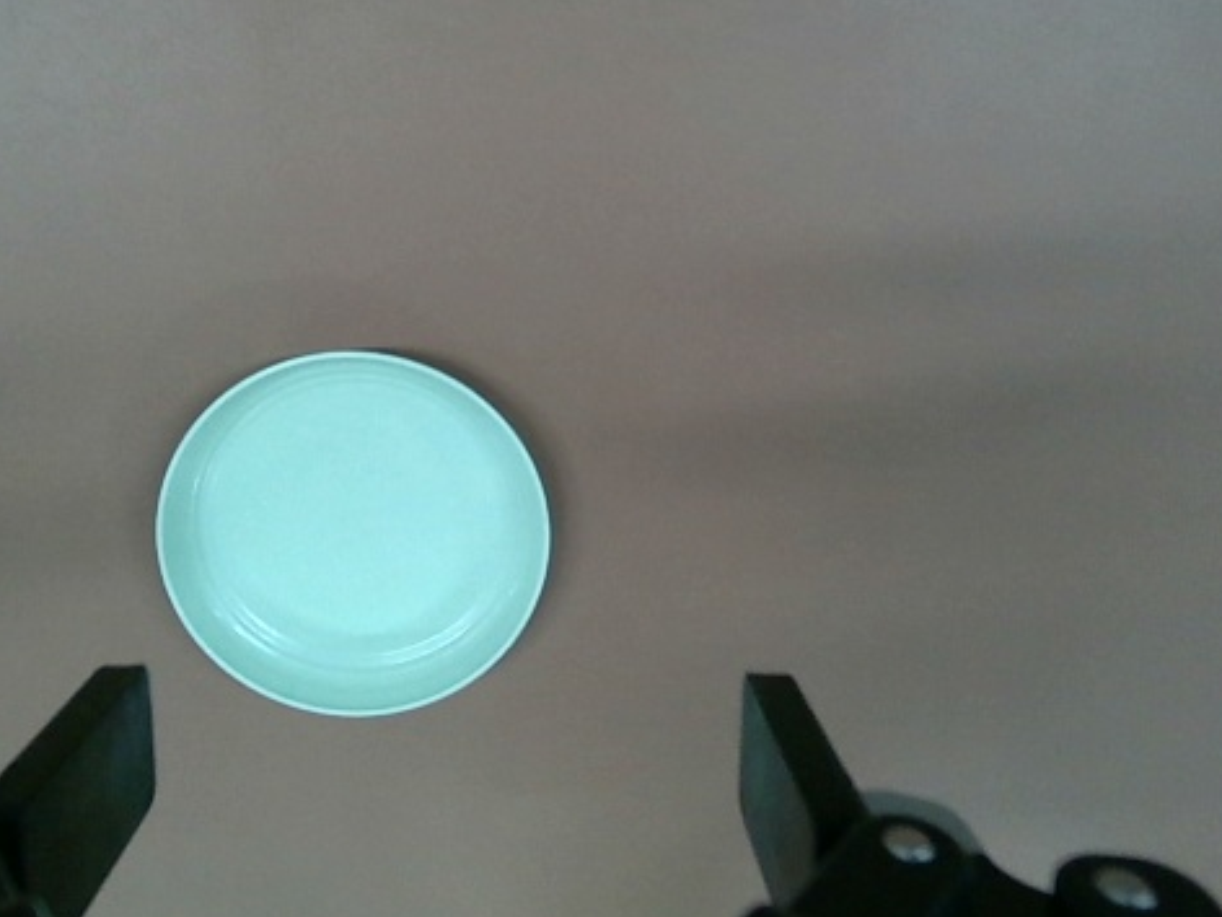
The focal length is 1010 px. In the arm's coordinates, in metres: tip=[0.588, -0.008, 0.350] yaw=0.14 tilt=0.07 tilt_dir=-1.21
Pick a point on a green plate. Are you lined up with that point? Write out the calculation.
Green plate: pixel (353, 529)
Where the gripper would land: (481, 318)
Gap right in the image ≈ -0.069 m
Gap up in the image ≈ -0.112 m
Image right, in the arm's axes = (cos(yaw), sin(yaw)) = (cos(0.14), sin(0.14)) = (0.990, 0.140)
Image up, in the arm's axes = (-sin(yaw), cos(yaw)) = (-0.140, 0.990)
Move = gap right × image right + gap up × image up = -0.069 × (0.990, 0.140) + (-0.112) × (-0.140, 0.990) = (-0.053, -0.121) m
Goal = tip + move = (0.588, -0.008) + (-0.053, -0.121) = (0.535, -0.129) m
Length of the move = √((-0.053)² + (-0.121)²) = 0.132 m
Lined up (within 0.02 m)? 0.132 ≥ 0.02, so no
